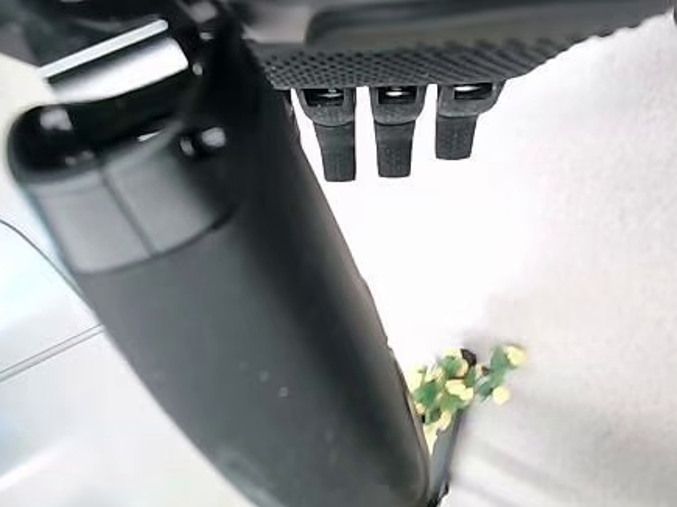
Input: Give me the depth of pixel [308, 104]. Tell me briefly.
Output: Somewhere near 5.5 in.
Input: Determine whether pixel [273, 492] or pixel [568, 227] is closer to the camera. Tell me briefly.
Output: pixel [273, 492]
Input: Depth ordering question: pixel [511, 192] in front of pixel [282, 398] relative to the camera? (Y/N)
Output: N.
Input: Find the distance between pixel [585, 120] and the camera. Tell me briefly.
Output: 23.2 in from the camera.
